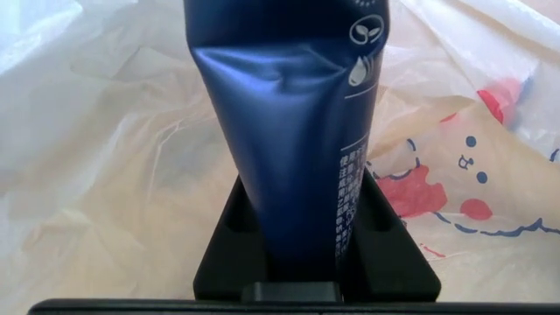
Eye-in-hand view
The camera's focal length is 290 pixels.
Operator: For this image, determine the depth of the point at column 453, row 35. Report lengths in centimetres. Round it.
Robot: 15 centimetres
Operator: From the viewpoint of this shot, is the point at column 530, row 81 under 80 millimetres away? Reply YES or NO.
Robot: NO
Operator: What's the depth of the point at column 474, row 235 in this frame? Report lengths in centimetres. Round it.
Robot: 16 centimetres
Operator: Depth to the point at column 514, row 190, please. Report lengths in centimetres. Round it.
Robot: 17 centimetres
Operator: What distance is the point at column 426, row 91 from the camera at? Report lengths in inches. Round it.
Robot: 7 inches
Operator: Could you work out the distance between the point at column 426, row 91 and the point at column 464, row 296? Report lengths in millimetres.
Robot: 112 millimetres
